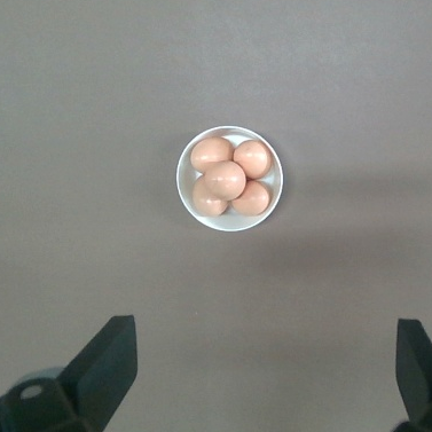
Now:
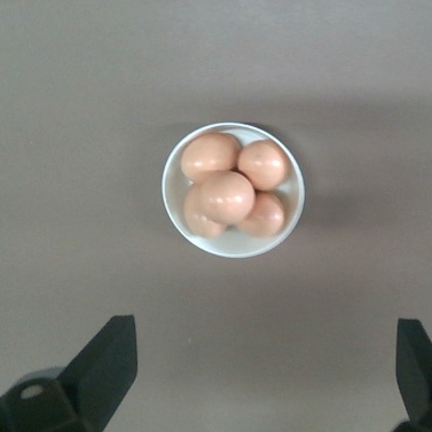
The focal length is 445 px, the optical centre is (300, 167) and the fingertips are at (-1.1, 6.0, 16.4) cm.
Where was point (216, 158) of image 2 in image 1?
[217, 154]
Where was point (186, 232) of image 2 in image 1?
[194, 212]
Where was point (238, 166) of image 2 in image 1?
[234, 158]
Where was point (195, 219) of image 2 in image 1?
[201, 202]
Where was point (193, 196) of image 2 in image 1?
[199, 185]
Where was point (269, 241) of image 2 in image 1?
[258, 218]
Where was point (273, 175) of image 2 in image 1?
[260, 165]
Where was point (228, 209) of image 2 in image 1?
[226, 186]
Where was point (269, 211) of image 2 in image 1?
[258, 193]
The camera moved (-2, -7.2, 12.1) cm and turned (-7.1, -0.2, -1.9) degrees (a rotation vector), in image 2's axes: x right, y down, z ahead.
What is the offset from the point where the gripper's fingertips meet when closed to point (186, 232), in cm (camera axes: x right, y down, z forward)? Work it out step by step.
In image 1: (194, 212)
Lens distortion: small
With the camera's turn undone = (194, 212) rotated by (7.1, 0.2, 1.9) degrees = (196, 153)
Parallax in y = 153 - 232 = -79 px
Pixels from centre = 153 - 167 = -14 px
Depth = (focal length * move down - pixels from centre * move ahead) / parallax = (445 * (-7.2) - (-14) * 12.1) / (-79) = (-3204 - (-169.4)) / (-79) = -3034.6 / (-79) = 38.4 cm
Right of the camera = (x - centre x) * depth / focal length = (186 - 300) * 38.4 / 445 = -9.8 cm
Down from the camera = (y - centre y) * depth / focal length = (232 - 167) * 38.4 / 445 = 5.6 cm
Offset = (right, down, depth) - fingertips = (-9.8, 5.6, 38.4) - (-1.1, 6.0, 16.4) = (-8.7, -0.4, 22.0) cm
Between the fingers? no
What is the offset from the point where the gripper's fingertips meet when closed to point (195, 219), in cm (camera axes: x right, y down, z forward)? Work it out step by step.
In image 1: (201, 202)
Lens distortion: small
With the camera's turn undone = (201, 202) rotated by (7.1, 0.2, 1.9) degrees = (203, 144)
Parallax in y = 144 - 219 = -75 px
Pixels from centre = 144 - 167 = -23 px
Depth = (focal length * move down - pixels from centre * move ahead) / parallax = (445 * (-7.2) - (-23) * 12.1) / (-75) = (-3204 - (-278.3)) / (-75) = -2925.7 / (-75) = 39.0 cm
Right of the camera = (x - centre x) * depth / focal length = (195 - 300) * 39.0 / 445 = -9.2 cm
Down from the camera = (y - centre y) * depth / focal length = (219 - 167) * 39.0 / 445 = 4.6 cm
Offset = (right, down, depth) - fingertips = (-9.2, 4.6, 39.0) - (-1.1, 6.0, 16.4) = (-8.1, -1.4, 22.6) cm
Between the fingers? no
